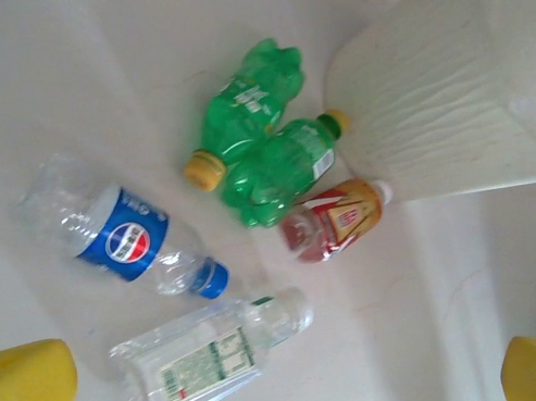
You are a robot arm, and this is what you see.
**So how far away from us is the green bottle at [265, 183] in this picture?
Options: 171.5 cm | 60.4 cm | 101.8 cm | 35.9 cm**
35.9 cm

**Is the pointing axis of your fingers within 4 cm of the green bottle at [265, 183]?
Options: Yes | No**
No

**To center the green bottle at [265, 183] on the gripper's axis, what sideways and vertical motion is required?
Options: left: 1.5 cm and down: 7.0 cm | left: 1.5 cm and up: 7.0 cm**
left: 1.5 cm and down: 7.0 cm

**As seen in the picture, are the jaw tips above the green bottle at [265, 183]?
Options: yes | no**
no

